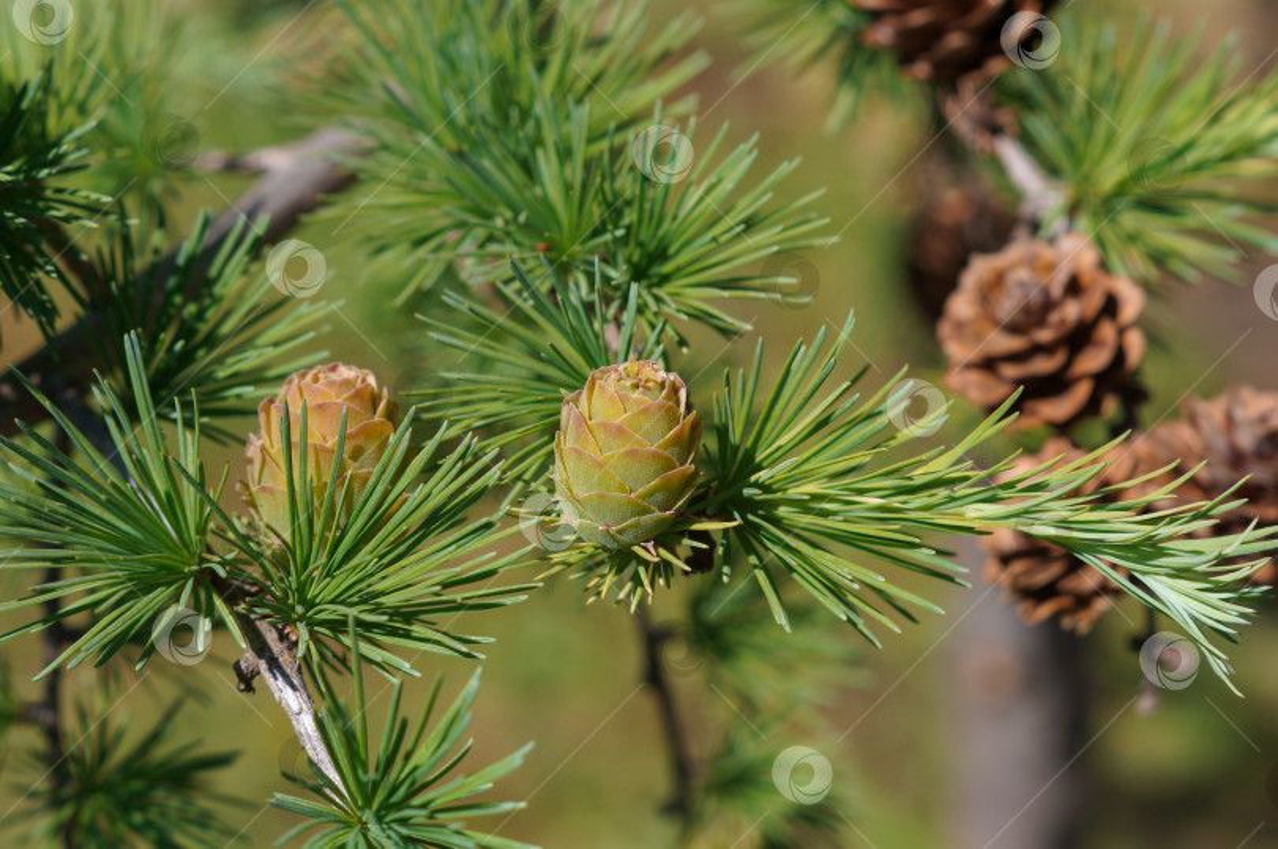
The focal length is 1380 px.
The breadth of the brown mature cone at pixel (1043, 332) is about 2.9 centimetres.
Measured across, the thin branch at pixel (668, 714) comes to 0.3 centimetres.
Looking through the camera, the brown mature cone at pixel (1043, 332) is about 21.8 centimetres away.
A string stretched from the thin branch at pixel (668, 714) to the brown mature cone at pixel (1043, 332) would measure 10.2 centimetres.
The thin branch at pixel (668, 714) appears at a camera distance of 26.5 centimetres.
